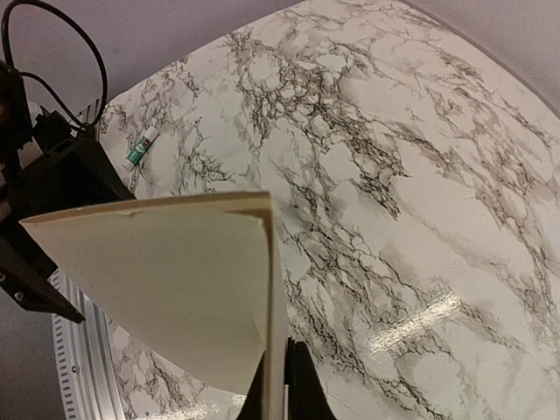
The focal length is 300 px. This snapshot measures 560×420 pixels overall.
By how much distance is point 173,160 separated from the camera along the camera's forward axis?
0.440 metres

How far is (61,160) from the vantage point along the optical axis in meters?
0.164

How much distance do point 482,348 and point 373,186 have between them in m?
0.211

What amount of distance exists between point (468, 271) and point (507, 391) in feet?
0.431

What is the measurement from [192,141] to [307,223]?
9.17 inches

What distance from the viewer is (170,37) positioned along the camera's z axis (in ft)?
1.959

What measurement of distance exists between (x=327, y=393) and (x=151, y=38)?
0.733 m

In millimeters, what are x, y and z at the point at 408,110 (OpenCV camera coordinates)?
(182, -131, 364)

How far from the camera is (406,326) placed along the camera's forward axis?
25.2 centimetres

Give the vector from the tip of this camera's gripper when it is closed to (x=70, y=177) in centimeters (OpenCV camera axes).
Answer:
(-13.8, -7.3, 7.9)

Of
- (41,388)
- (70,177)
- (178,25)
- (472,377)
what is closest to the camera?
(70,177)

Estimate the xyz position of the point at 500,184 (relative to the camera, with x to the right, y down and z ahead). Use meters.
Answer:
(0.264, -0.028, 0.282)

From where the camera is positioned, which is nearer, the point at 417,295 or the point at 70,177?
the point at 70,177

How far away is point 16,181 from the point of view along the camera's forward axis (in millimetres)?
151

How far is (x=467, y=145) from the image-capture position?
316 millimetres

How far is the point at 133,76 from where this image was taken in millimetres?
634

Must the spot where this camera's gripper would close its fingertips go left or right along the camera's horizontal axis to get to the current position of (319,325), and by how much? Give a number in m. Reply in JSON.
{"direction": "right", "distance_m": 0.045}

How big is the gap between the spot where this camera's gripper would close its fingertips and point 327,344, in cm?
19.6

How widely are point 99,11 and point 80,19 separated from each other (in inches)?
1.82

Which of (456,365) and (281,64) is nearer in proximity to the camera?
(456,365)

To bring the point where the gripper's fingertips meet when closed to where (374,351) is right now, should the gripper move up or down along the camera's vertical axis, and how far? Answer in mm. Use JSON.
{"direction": "down", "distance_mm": 82}

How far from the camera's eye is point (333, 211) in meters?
0.329

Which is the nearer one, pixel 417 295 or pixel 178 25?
pixel 417 295

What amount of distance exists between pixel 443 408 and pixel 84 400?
429 mm

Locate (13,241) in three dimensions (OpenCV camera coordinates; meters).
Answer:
(-0.173, 0.022, 0.149)

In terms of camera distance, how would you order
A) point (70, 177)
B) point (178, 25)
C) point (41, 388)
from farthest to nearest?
point (178, 25) → point (41, 388) → point (70, 177)

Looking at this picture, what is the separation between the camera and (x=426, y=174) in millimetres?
316
